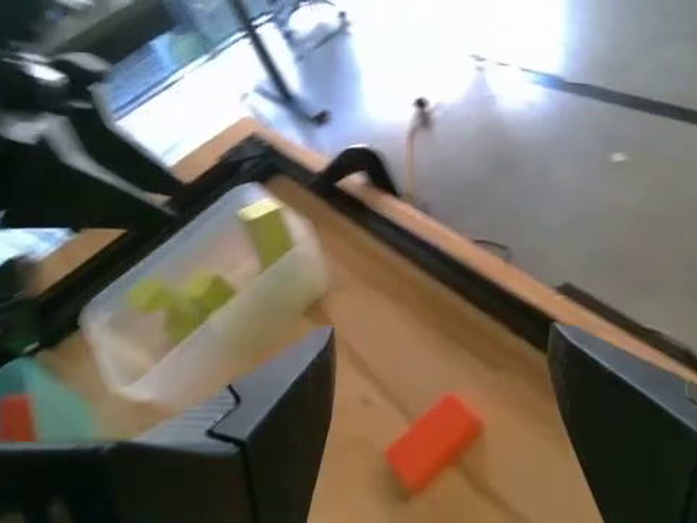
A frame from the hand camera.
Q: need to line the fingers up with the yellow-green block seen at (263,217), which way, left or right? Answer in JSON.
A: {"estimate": "left"}
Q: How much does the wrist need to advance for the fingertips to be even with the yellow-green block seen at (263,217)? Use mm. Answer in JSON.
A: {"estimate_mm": 292}
